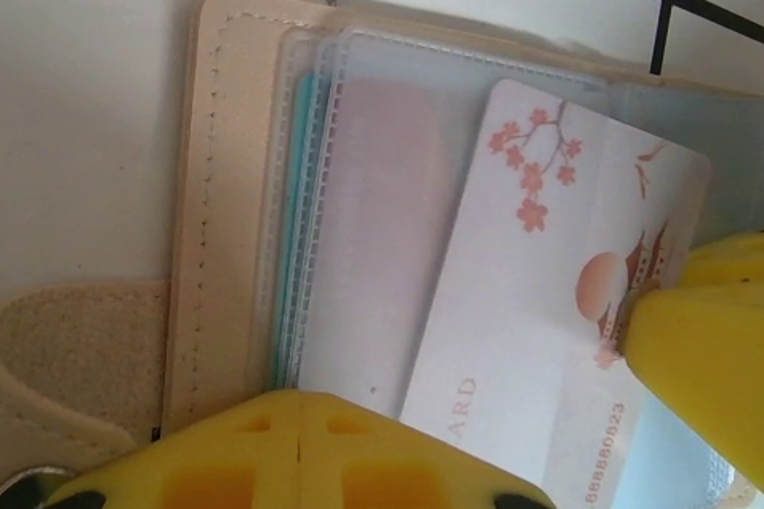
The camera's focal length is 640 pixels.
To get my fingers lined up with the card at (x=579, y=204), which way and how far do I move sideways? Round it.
Should be 5 centimetres to the right.

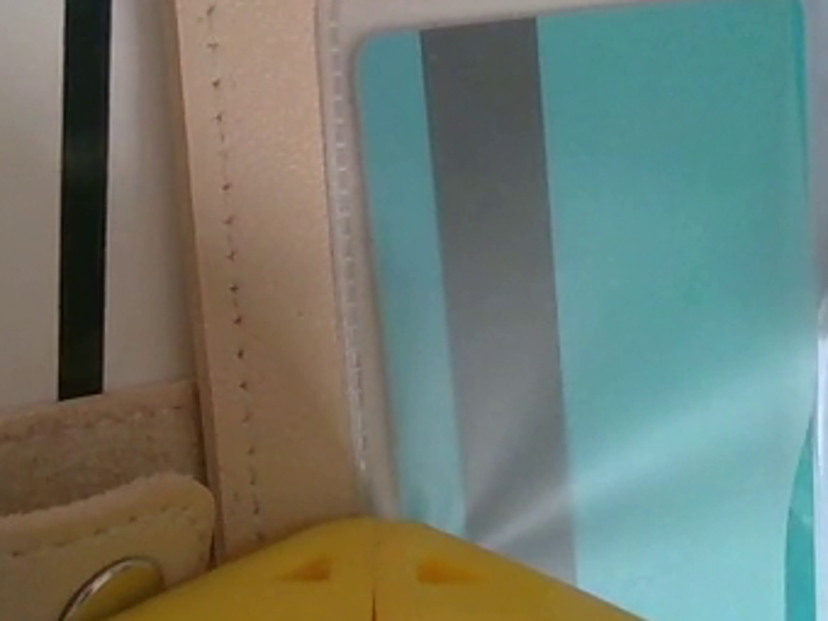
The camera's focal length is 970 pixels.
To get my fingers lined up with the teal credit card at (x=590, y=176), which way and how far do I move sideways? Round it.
Should be 2 centimetres to the right.

